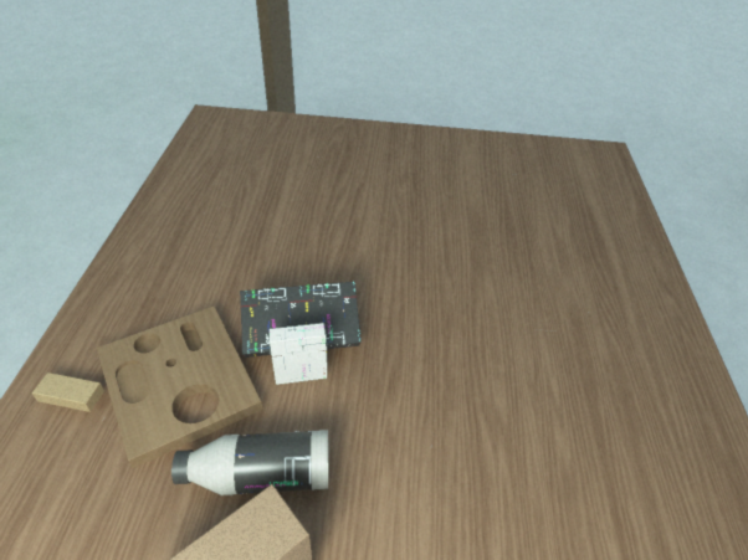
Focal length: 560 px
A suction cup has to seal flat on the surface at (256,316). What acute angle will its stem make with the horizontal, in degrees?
62
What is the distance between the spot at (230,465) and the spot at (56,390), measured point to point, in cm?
22.4
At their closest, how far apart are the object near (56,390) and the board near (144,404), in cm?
0.5
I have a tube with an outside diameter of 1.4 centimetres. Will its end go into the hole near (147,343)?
Yes
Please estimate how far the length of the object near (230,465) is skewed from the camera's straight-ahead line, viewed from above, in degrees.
84
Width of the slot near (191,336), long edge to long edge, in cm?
1.7
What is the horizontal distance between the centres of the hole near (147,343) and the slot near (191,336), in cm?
4.7
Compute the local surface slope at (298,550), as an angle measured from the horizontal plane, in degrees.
89
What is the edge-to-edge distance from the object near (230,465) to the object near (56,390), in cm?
12.4
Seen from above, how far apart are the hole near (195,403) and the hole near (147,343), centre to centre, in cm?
10.5
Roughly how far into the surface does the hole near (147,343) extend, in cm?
1.1
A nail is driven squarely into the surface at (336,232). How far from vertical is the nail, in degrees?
0
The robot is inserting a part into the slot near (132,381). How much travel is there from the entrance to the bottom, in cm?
0.6
